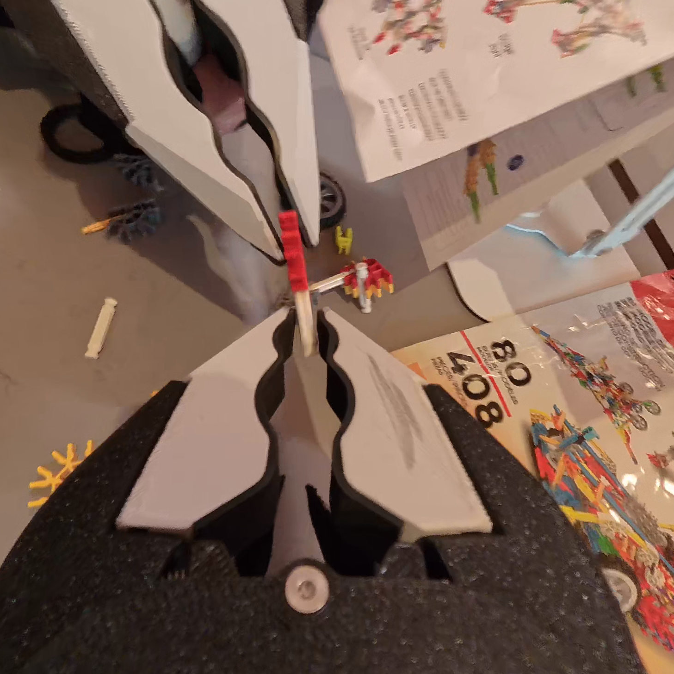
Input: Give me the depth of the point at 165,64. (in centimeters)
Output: Somewhere near 11.5 centimeters.
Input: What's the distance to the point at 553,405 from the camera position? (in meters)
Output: The point at 553,405 sits about 0.239 meters away.
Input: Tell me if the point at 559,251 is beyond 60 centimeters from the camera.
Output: no
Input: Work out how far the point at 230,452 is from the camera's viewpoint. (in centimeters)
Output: The camera is 7.4 centimeters from the point at 230,452.
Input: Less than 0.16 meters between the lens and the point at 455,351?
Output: no
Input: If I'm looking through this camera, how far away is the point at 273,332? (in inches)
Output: Approximately 4.5 inches.
